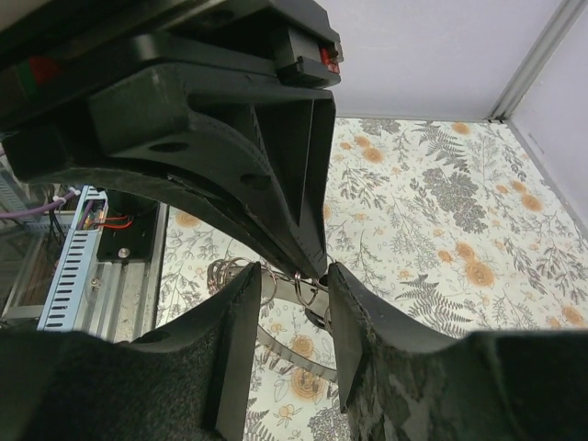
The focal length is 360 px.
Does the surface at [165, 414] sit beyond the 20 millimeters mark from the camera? Yep.
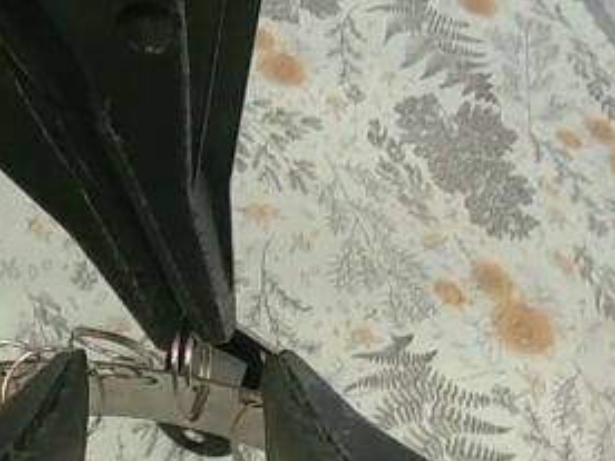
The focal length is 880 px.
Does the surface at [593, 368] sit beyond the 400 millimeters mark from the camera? Yep.
